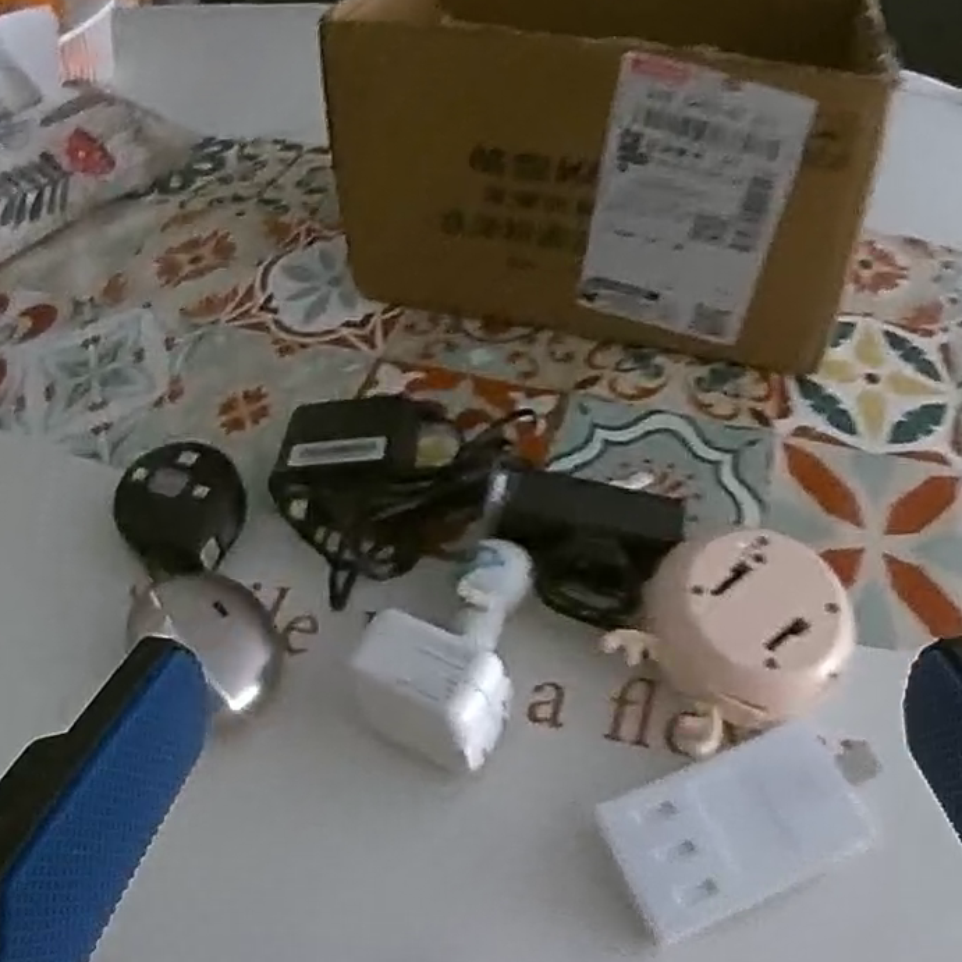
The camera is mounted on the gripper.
From the camera's view, would pushing the white paper slip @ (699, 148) on its right side make it slide toward the white charger block @ (429, 689)?
yes
Claim one says the white plug strip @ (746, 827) is the smaller object; claim two says the cardboard box @ (584, 135) is the smaller object. Which is wrong, claim two or claim one?
claim two
If every pixel's y is replaced by the image height minus y, which side of the white paper slip does the white charger block @ (429, 689) land on, right or left?
left
In a top-to-bottom list of what's in the photo, would the white plug strip be placed after the white paper slip?
yes
If a loop walks image rows from top to bottom, which of the white plug strip or the white paper slip does it hit last?
the white plug strip
